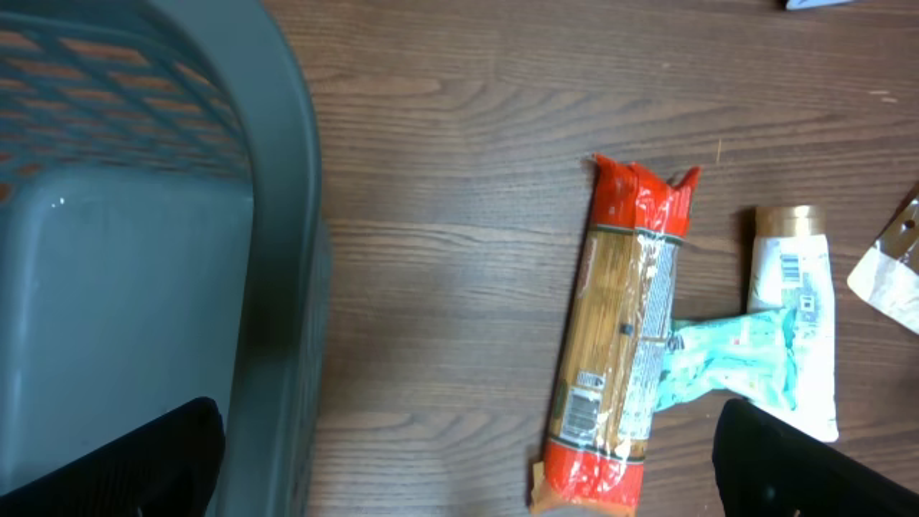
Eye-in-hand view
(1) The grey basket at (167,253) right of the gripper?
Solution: no
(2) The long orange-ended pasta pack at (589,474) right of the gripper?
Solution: yes
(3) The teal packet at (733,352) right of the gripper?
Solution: yes
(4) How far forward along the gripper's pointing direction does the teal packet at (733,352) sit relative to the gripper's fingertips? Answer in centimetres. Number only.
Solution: 24.3
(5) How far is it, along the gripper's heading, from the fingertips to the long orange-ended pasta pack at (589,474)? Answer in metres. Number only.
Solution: 0.192
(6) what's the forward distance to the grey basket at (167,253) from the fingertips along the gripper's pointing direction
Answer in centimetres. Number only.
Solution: 25.2
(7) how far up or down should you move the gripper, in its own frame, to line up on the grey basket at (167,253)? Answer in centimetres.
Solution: down by 8.1
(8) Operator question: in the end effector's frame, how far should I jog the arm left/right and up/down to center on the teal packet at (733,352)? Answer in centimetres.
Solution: right by 22.7, down by 16.7
